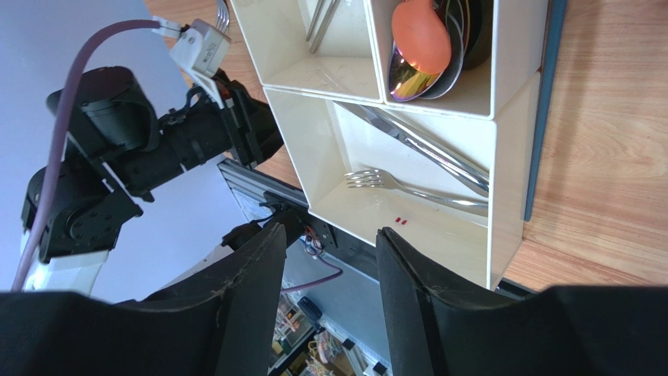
How far to the side of the end effector does the silver fork seen at <377, 178> lie in centimetres? Leave out the unit. Positive means right.
5.7
Robot, how far are your fingertips from the silver utensil seen at <449, 160> in centimetres? Leave out the unit.
19.5
If the end effector travels 9.3 cm straight along where it's pointed, does it stop short of the silver fork seen at <377, 178>? Return a boolean.
True
